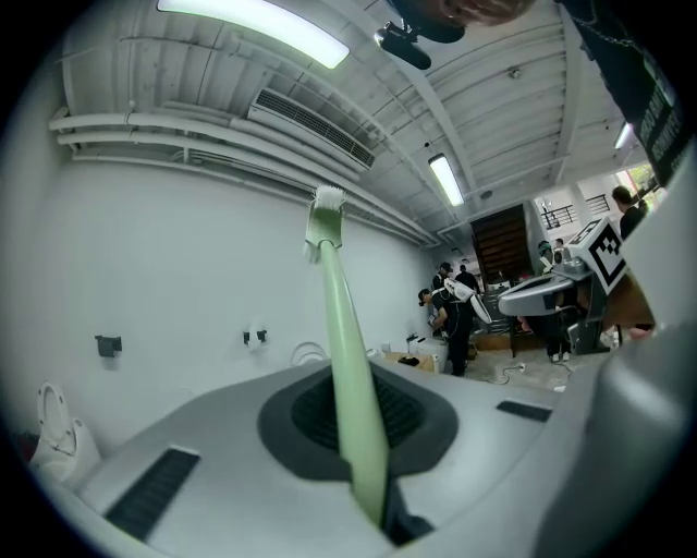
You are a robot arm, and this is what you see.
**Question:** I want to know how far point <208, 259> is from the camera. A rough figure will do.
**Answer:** 1.0 meters

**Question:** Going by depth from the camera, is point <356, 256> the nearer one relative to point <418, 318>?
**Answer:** yes

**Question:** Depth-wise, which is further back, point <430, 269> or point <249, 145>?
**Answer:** point <430, 269>

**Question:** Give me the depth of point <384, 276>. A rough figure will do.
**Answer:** 2.6 meters

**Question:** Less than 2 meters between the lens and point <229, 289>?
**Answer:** yes

